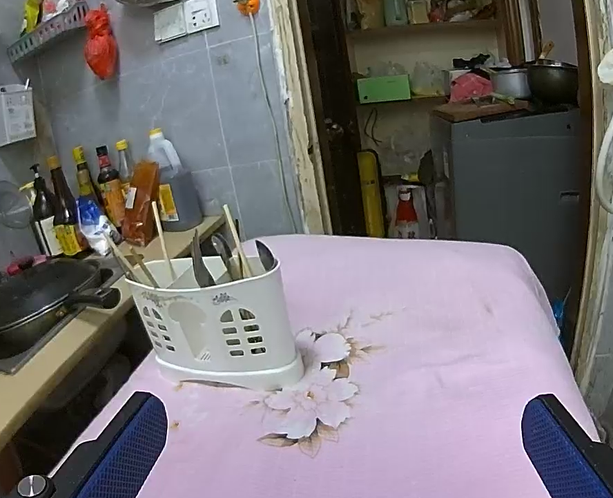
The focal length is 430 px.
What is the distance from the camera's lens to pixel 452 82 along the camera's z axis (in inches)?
70.09

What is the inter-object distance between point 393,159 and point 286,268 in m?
1.58

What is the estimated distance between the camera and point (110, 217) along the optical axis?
1.07 metres

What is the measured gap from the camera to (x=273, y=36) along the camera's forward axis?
868 millimetres

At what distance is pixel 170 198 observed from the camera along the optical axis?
96.4 cm

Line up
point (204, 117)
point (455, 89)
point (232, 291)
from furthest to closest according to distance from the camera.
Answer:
point (455, 89) > point (204, 117) > point (232, 291)

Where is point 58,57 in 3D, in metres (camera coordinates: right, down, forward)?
(-0.725, -0.559, 0.988)

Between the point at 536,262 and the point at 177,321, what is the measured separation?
1.25 m

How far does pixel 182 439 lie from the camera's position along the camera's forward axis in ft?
1.22

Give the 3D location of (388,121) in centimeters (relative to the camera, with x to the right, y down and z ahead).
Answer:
(40.6, -64.9, 206.5)

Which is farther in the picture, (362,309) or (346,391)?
(362,309)

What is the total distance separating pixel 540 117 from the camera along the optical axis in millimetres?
1112

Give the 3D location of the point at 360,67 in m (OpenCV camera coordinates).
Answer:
(0.269, -0.955, 2.074)

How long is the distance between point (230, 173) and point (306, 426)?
76.4 centimetres

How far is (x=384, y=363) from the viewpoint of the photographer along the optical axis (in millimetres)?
434

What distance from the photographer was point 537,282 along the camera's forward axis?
1.825 ft

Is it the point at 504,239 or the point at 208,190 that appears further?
the point at 504,239

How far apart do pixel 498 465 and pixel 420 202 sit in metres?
1.69

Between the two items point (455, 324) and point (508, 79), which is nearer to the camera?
point (455, 324)

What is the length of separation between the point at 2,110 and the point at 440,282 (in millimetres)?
1100

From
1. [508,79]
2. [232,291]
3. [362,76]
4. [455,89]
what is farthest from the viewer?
[362,76]

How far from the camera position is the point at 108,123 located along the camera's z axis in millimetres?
1038

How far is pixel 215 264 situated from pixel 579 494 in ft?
1.44
